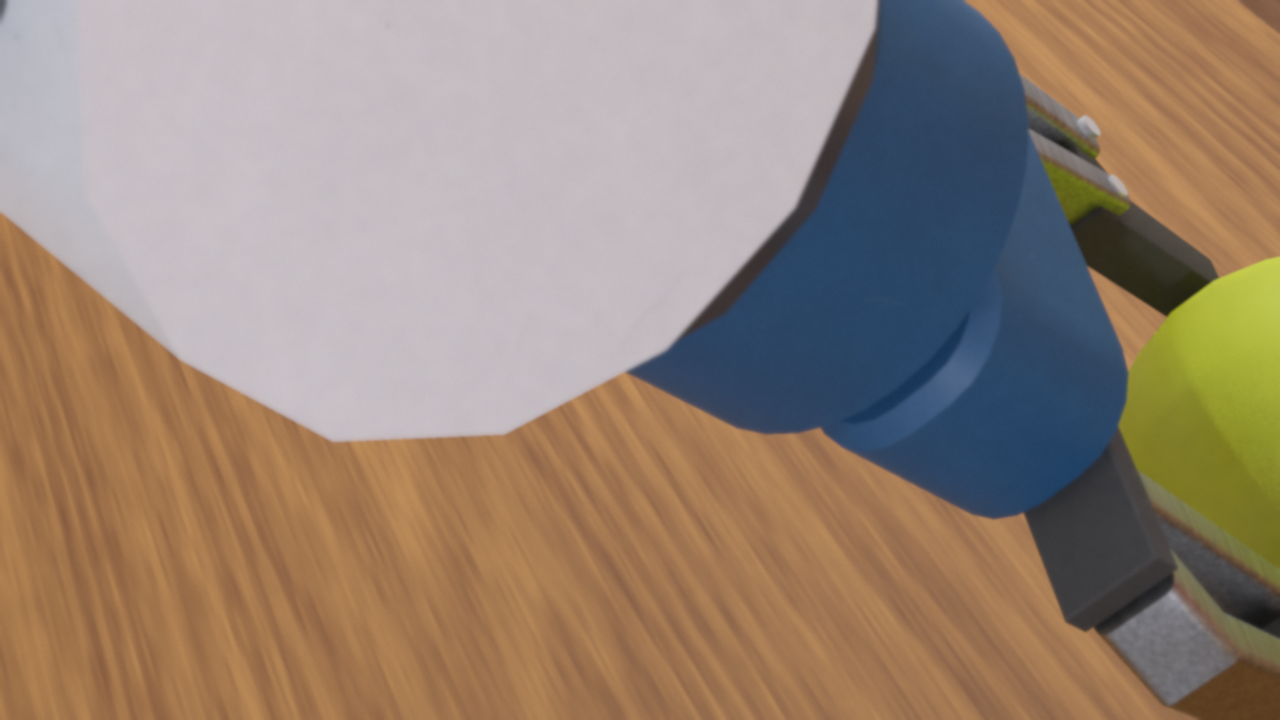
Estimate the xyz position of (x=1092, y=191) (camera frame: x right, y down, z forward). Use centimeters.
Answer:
(7.7, -2.9, 48.0)

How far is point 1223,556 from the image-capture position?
0.417m

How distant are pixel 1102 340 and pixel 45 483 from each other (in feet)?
1.221

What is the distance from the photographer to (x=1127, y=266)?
0.496 m

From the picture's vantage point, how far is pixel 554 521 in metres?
0.666

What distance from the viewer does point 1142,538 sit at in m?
0.398

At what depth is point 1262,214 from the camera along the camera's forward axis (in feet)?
2.429

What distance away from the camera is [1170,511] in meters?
0.410

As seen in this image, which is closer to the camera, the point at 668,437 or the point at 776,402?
the point at 776,402

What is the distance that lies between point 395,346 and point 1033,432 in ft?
0.398

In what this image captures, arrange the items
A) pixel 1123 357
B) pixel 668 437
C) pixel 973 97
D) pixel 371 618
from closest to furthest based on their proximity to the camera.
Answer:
pixel 973 97 → pixel 1123 357 → pixel 371 618 → pixel 668 437

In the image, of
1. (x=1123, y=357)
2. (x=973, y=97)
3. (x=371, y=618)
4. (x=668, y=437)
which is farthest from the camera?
(x=668, y=437)

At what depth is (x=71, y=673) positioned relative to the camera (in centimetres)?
64.1

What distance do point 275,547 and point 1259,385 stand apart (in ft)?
0.941

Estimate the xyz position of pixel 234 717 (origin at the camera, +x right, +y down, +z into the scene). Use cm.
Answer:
(-9.0, 7.9, 62.0)

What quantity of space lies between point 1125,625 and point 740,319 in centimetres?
7.9

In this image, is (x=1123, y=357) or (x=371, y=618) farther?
(x=371, y=618)

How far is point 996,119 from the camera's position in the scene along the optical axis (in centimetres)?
38.1

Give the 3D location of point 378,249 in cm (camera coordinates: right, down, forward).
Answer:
(-2.8, -1.2, 30.2)

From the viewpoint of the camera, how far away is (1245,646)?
0.403 metres

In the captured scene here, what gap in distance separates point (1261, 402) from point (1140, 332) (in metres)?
0.246

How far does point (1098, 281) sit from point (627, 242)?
0.418 meters

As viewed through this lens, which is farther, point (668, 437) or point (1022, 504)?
point (668, 437)
